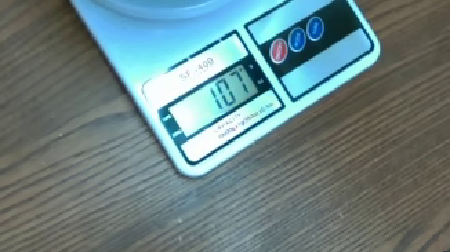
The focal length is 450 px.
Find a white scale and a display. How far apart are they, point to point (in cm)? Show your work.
White scale: at (228, 57), depth ≈ 26.8 cm
Display: at (228, 90), depth ≈ 26.6 cm
Gap in the image plane ≈ 2.0 cm
Depth gap = 26.8 − 26.6 = 0.2 cm
Distance = √(gap in the image plane² + depth gap²) = √(2.0² + 0.2²) = 2.0 cm
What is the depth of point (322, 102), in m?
0.29
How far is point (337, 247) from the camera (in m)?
0.27
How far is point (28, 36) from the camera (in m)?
0.28
